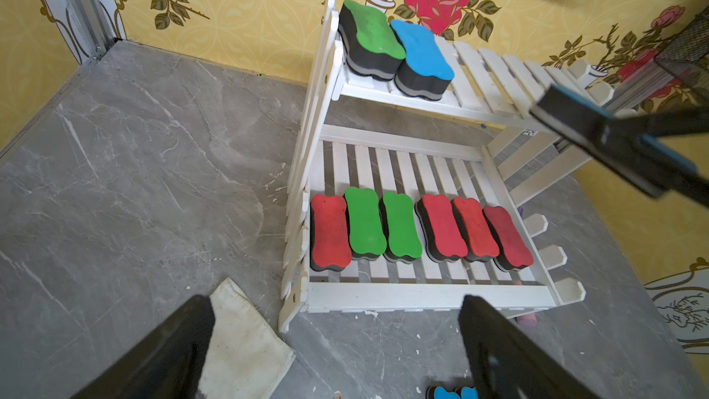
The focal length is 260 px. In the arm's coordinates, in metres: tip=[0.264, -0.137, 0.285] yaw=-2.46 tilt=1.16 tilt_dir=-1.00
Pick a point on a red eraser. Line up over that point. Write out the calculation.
Red eraser: at (473, 226)
Going straight down, the gripper lands at: (271, 363)
Offset right in the picture ≈ 0.203 m
Offset up in the picture ≈ 0.117 m
Picture right, in the arm's axes = (cos(yaw), sin(yaw)) = (cos(-2.46), sin(-2.46)) = (-0.777, -0.630)
Picture up, in the arm's axes = (-sin(yaw), cos(yaw)) = (0.630, -0.777)
Move = offset right * picture right + offset up * picture up = 0.203 * (-0.777, -0.630) + 0.117 * (0.630, -0.777) = (-0.084, -0.219) m
Goal = tip + move = (0.264, -0.137) + (-0.084, -0.219) = (0.180, -0.356) m
Length of the move = sqrt((-0.084)^2 + (-0.219)^2) = 0.235 m
Lined up to begin with (within 0.02 m)? 0.235 >= 0.02, so no
